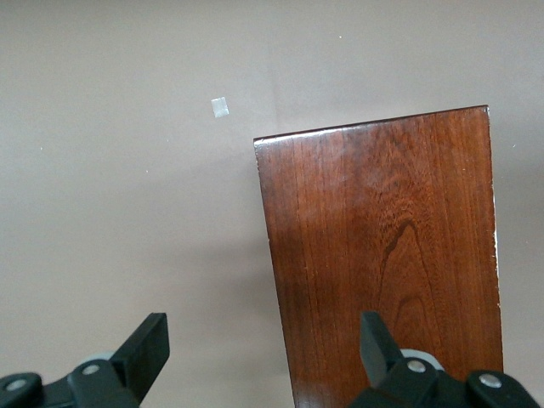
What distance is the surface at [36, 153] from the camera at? Approx. 0.558 metres
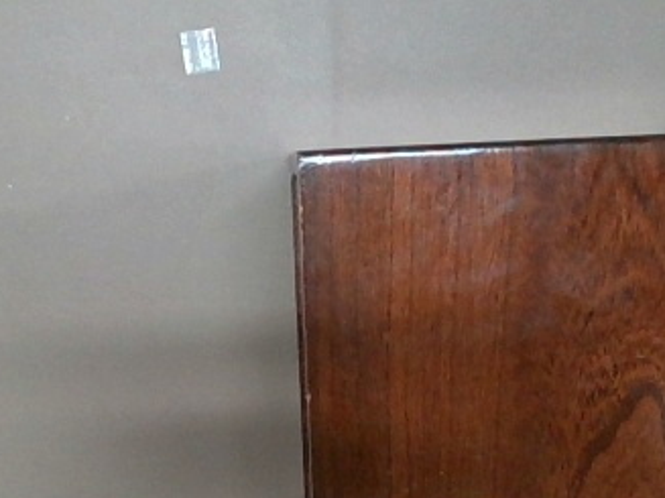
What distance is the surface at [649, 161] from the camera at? Approx. 0.366 metres
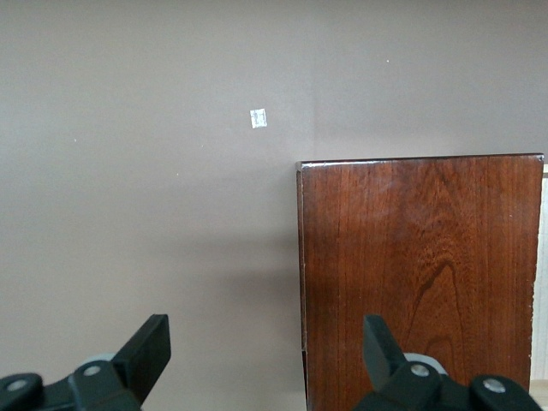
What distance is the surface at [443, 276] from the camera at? Approx. 0.365 metres
